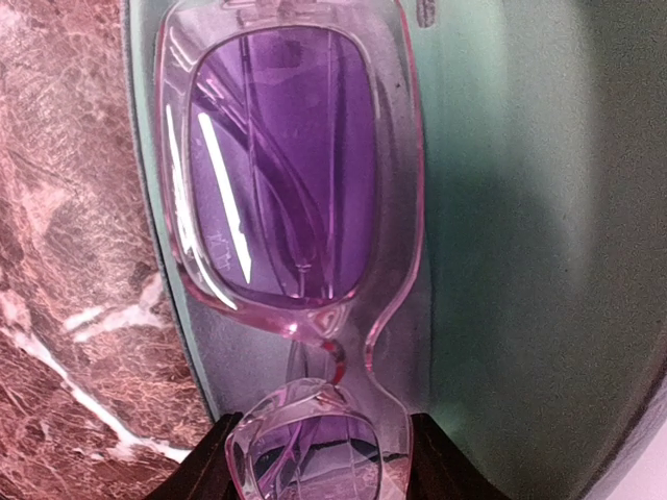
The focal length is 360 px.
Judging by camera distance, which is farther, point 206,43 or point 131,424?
point 131,424

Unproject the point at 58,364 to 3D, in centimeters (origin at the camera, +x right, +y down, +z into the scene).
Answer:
(-8.3, 3.5, 8.7)

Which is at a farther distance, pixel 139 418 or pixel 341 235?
pixel 139 418

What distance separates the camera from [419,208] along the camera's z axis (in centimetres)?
8.3

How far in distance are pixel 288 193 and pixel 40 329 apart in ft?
0.279

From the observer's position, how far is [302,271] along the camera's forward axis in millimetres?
82

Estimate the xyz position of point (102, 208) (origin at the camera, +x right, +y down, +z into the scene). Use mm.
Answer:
(-56, -11, 78)

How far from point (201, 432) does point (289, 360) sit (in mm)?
51

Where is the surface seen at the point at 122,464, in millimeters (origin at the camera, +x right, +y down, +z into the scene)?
(-78, 83, 106)

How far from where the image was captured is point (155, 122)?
0.071 m

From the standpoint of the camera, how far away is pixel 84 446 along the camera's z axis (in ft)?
0.324

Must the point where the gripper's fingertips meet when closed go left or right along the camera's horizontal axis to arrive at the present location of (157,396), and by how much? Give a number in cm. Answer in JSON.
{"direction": "left", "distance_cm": 5.4}

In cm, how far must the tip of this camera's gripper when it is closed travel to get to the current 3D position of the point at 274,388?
2.0

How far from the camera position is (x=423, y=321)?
0.307 ft

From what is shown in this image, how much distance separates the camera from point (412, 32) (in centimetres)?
6.9

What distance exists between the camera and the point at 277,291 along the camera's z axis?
0.274 ft

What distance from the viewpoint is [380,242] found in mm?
84

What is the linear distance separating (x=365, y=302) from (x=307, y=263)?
0.060 ft

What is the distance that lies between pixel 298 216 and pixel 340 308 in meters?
0.025

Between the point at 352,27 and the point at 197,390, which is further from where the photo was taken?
the point at 197,390

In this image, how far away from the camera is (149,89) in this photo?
7.0 cm

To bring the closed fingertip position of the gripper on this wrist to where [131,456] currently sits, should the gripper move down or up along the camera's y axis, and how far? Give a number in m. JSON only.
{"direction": "down", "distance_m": 0.026}

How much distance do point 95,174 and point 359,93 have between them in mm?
66

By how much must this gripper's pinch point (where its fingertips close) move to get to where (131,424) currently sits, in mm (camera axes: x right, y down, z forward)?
(-67, 8, 8)

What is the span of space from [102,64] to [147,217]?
41 millimetres
